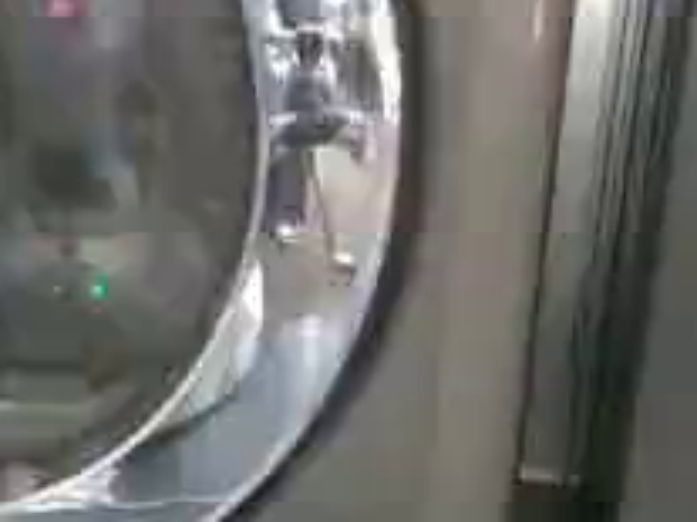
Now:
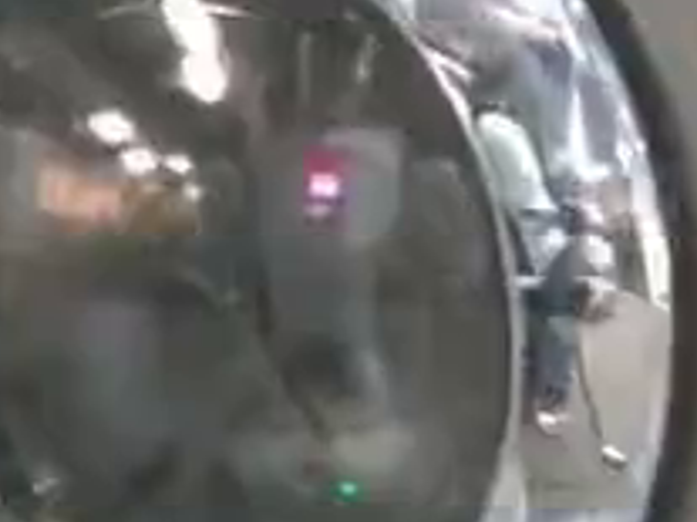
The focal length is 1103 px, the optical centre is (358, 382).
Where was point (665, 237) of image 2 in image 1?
[399, 68]
